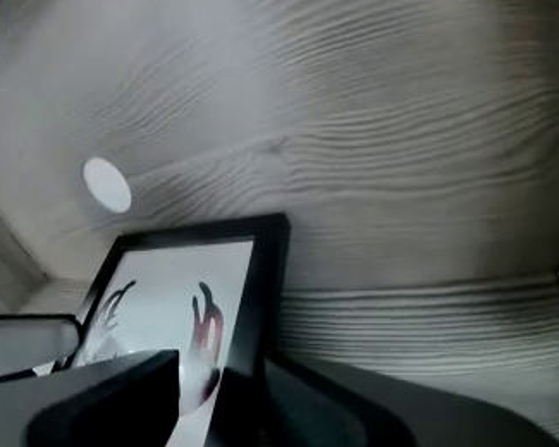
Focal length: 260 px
- the surface at (229, 38) depth estimate (cm): 9.8
- est. distance the surface at (7, 358) to the surface at (305, 174) (cm): 19.1
- depth reading for the surface at (425, 298) (cm): 15.2
- range to the surface at (305, 174) (cm): 13.4
- spatial distance the surface at (324, 208) to the surface at (425, 298) (cm): 8.6
- the surface at (365, 188) range from camera (cm): 13.1
- the surface at (324, 208) camera range (cm): 14.4
